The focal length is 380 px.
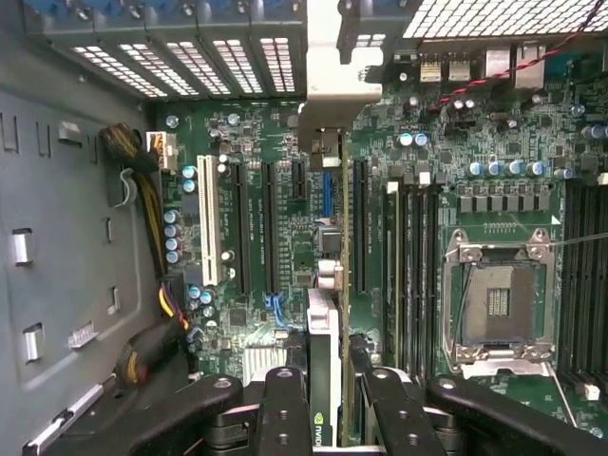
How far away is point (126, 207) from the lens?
224mm

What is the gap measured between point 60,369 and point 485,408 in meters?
0.167

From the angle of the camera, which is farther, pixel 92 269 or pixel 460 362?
pixel 460 362

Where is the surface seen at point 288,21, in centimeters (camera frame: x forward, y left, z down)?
(14.4, 0.6, -8.2)

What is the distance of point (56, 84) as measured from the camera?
16.2 cm

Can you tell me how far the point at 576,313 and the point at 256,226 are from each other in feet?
0.756

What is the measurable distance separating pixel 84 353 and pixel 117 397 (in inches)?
1.11

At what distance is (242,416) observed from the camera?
9.4 cm

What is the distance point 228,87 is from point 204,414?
0.189m

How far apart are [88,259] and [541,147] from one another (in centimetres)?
28.4

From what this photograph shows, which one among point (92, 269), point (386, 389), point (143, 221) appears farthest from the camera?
point (143, 221)

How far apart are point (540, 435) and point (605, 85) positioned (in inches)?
10.44

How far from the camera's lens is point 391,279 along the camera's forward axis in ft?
0.846

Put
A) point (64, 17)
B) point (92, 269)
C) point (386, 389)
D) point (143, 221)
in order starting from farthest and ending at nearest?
point (143, 221), point (92, 269), point (64, 17), point (386, 389)

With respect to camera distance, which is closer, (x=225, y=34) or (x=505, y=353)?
(x=225, y=34)

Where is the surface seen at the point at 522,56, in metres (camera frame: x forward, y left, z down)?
(0.216, -0.128, -0.103)

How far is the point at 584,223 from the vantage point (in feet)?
0.816

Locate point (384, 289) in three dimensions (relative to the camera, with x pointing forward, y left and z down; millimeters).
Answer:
(259, -56, 39)

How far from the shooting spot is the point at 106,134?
0.612 feet

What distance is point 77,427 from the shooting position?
0.160m

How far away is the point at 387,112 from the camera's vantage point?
24.9cm

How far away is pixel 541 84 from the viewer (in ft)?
0.714

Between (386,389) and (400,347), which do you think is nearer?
(386,389)
